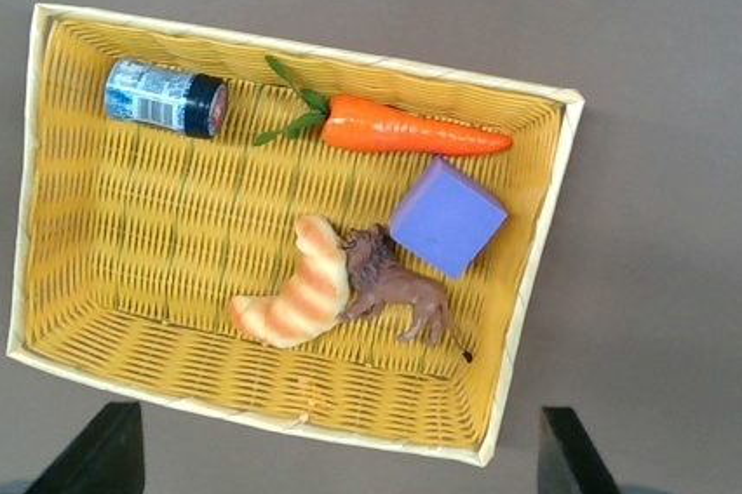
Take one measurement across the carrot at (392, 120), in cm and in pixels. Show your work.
Actual span ≈ 15.8 cm
Opposite edges: (308, 107), (511, 139)
Span in the image = √((511 - 308)² + (139 - 107)²) = 206 px
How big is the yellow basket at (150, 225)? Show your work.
Actual span ≈ 38.2 cm
Opposite edges: (22, 191), (532, 279)
Span in the image = √((532 - 22)² + (279 - 191)²) = 518 px
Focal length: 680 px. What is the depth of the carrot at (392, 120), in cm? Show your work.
Distance from the camera = focal length · actual span / span in the image = 680 · 15.8 / 206 = 52.2 cm
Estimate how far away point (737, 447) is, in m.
0.566
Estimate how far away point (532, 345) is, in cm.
56.2
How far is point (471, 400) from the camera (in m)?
0.532
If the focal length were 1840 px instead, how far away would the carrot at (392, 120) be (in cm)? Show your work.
Distance from the camera = focal length · actual span / span in the image = 1840 · 15.8 / 206 = 141.1 cm
